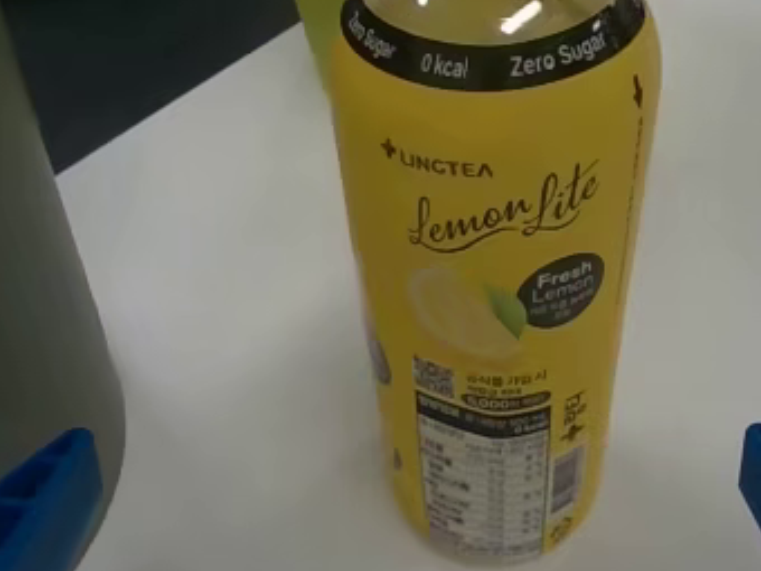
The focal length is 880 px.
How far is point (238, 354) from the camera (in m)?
0.309
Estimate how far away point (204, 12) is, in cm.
186.5
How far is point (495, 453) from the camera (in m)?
0.204
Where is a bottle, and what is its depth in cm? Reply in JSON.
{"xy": [495, 110], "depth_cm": 14.1}
